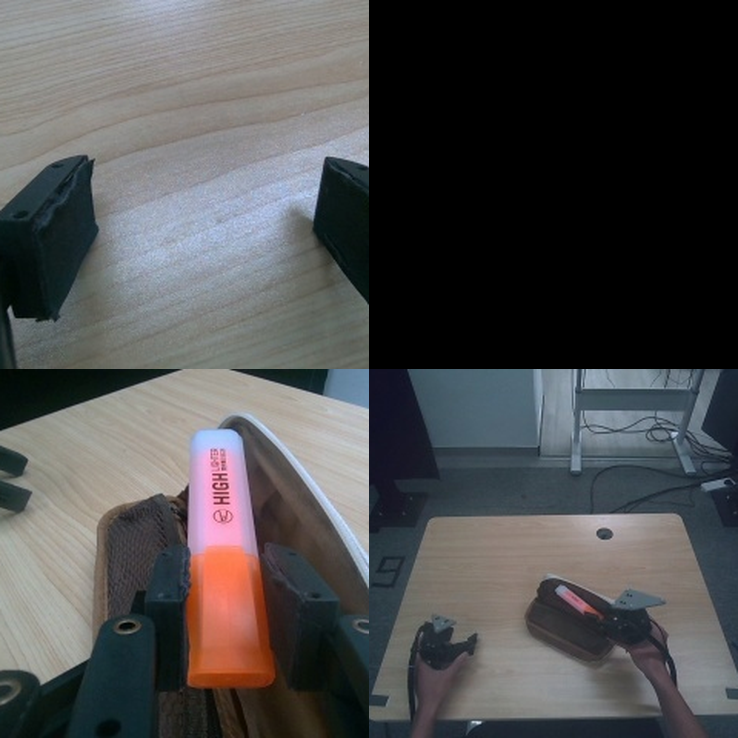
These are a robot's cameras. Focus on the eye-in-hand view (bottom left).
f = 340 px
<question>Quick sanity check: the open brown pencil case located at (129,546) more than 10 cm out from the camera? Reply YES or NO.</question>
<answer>YES</answer>
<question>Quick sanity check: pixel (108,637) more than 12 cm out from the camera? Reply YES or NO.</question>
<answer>NO</answer>
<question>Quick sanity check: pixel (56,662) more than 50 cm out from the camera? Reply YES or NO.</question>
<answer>NO</answer>
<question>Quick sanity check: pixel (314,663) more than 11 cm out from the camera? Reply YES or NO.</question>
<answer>NO</answer>
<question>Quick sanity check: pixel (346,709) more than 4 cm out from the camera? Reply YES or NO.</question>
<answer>YES</answer>
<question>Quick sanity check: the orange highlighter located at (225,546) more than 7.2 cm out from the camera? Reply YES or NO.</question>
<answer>YES</answer>
